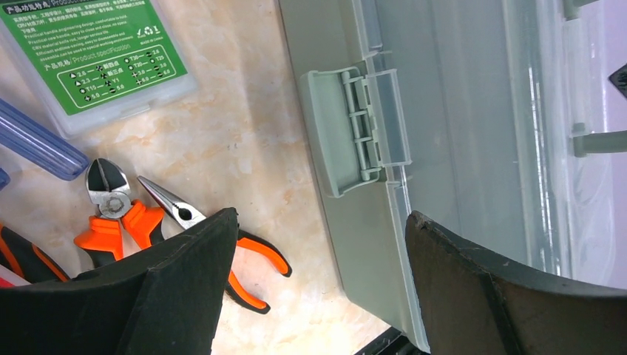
**I'd like the distance from the camera to the blue screwdriver handle @ (x=38, y=144). Report lengths in inches.**
7.3 in

**How far do you reckon the blue screwdriver handle @ (x=38, y=144) is from the spot at (x=429, y=62) (inches)?**
9.8 in

**Depth to the green-labelled box @ (x=96, y=60), please. Report lengths in inches.**
7.2 in

**what depth is the spot at (x=350, y=254) at
Report lengths in inches.**
12.8 in

